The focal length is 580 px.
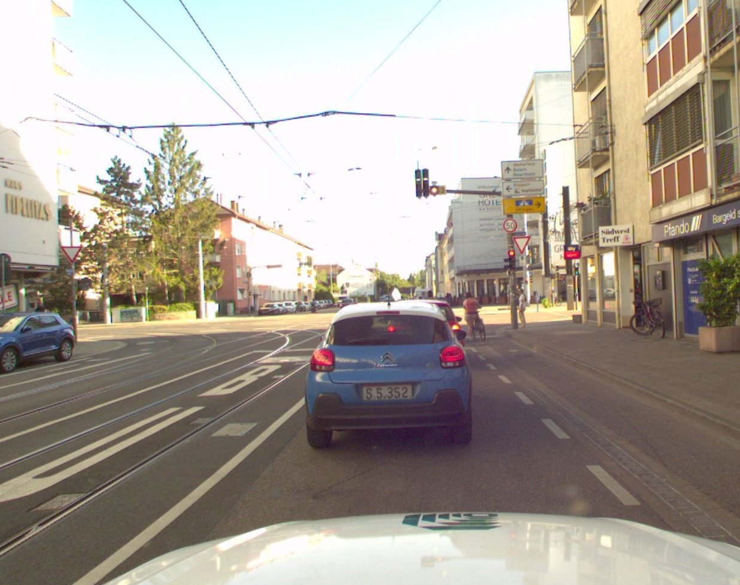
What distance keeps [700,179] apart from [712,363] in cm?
418

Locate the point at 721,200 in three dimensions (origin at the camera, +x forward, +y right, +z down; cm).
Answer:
(1055, 689, -177)

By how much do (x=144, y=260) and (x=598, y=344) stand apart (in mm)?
58067

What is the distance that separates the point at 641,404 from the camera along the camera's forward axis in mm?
7334

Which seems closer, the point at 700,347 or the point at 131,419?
the point at 131,419

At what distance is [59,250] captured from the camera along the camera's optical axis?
2595cm

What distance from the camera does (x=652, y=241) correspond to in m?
14.1

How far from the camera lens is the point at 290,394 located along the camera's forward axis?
9.64 m

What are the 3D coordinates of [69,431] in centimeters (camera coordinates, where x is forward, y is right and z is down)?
(774, -361, 169)

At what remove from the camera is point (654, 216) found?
13539mm

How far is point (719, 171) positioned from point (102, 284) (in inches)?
2343

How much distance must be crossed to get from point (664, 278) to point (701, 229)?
3385 millimetres

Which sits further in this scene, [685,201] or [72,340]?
[72,340]

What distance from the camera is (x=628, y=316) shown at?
17.8 meters

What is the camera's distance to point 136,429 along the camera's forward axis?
744 centimetres

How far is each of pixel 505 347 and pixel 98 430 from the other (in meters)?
11.6

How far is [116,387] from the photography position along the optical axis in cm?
1162

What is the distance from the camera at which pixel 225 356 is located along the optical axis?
16627 millimetres

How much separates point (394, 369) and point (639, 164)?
13477 mm

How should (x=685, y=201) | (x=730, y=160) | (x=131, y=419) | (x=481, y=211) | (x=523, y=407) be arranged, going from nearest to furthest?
(x=523, y=407) < (x=131, y=419) < (x=730, y=160) < (x=685, y=201) < (x=481, y=211)

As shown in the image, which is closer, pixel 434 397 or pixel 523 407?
pixel 434 397

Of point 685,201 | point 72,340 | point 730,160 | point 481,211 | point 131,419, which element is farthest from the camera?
point 481,211

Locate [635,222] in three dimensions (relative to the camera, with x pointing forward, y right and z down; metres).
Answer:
(16.40, 7.97, -2.05)
